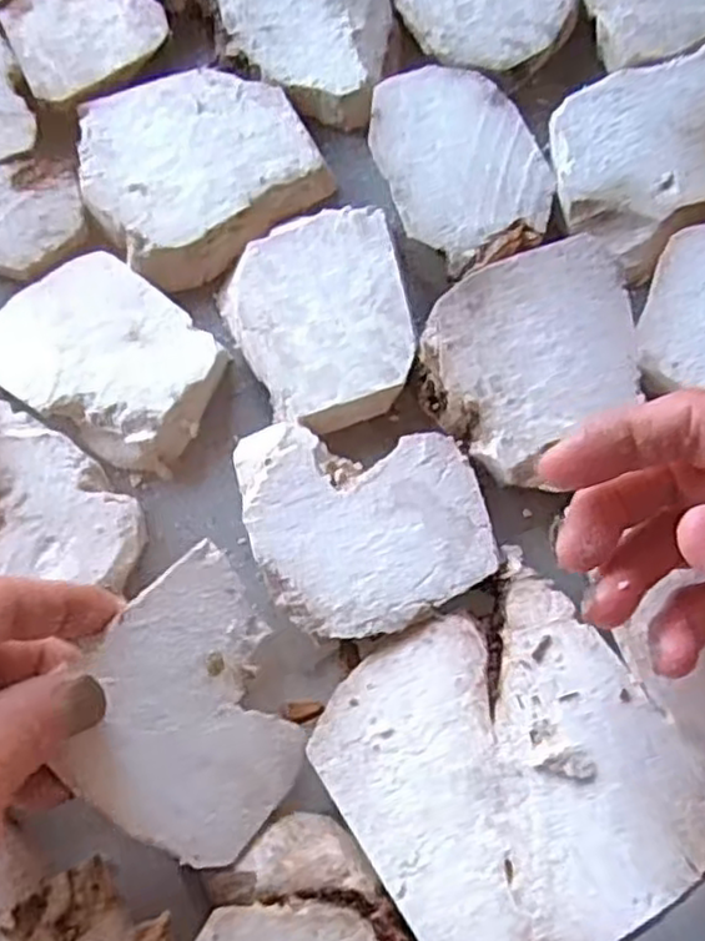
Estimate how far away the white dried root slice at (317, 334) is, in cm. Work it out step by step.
Opposite edges: (288, 223), (356, 424)
Actual span ≈ 7.8 cm
Apparent span = √((356 - 288)² + (424 - 223)²) = 212 px
Focal length ≈ 840 px
Depth = focal length · actual span / apparent span = 840 · 7.8 / 212 = 30.9 cm
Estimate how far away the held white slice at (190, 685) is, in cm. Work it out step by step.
Opposite edges: (76, 797), (258, 615)
Actual span ≈ 8.0 cm
Apparent span = √((258 - 76)² + (797 - 615)²) = 257 px
Depth = focal length · actual span / apparent span = 840 · 8.0 / 257 = 26.1 cm
